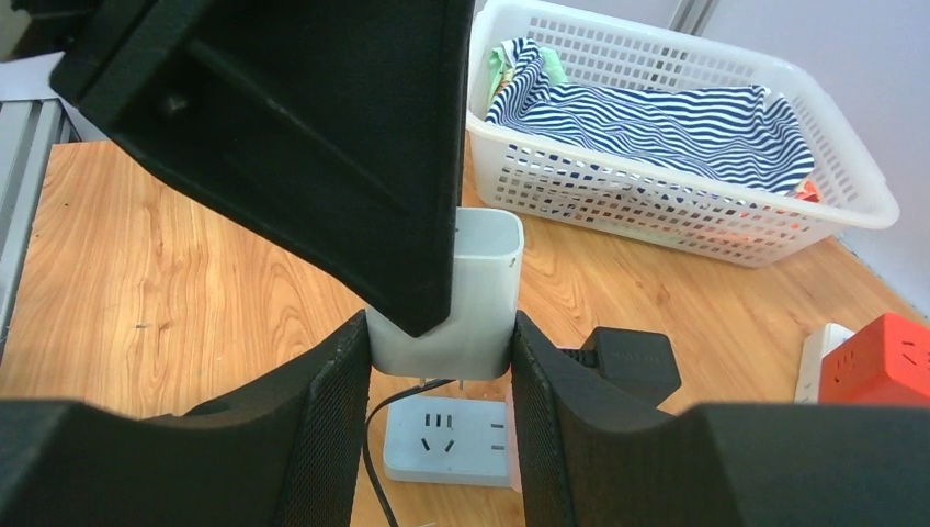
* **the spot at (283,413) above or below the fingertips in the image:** below
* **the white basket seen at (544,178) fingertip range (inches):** 10.1
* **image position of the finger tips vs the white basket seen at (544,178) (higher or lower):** lower
